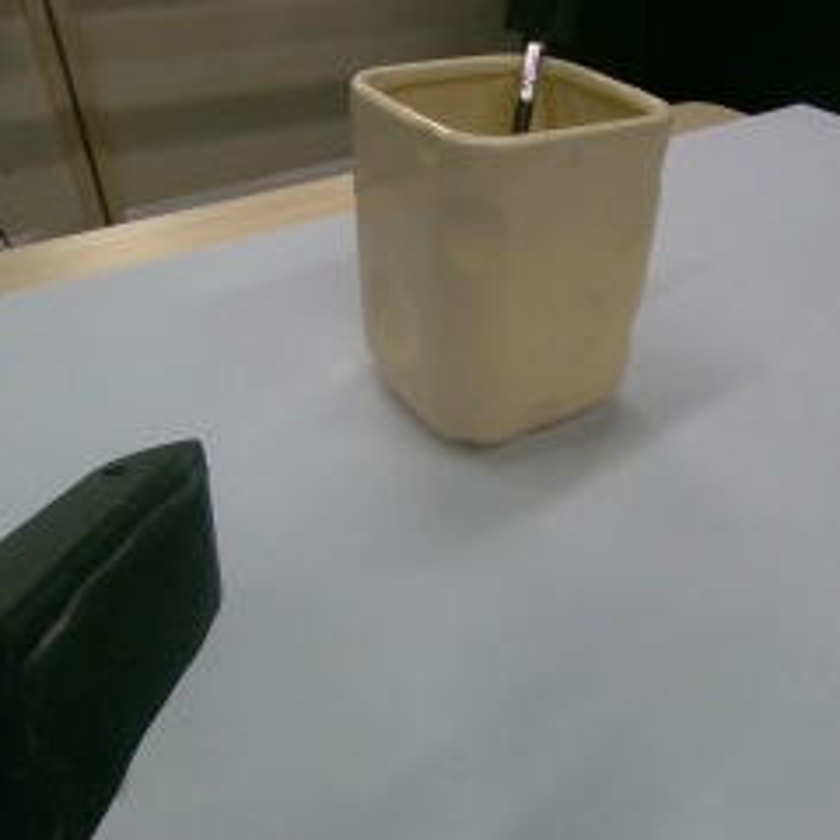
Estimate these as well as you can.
1. How far does the cream square cup lie from the point of view of this shot?
21 centimeters.
2. narrower than 20 centimeters, the cream square cup? (Y/N)
Y.
